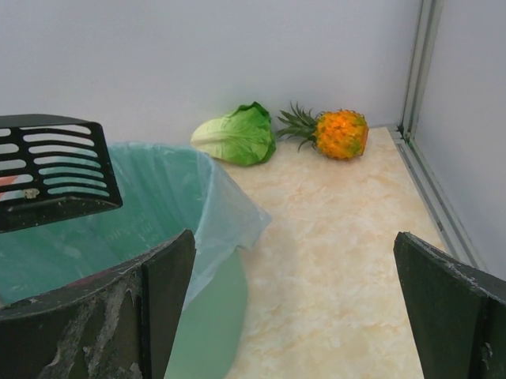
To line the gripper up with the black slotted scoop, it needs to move 0.217 m left.
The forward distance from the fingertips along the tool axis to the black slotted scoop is 0.116 m.
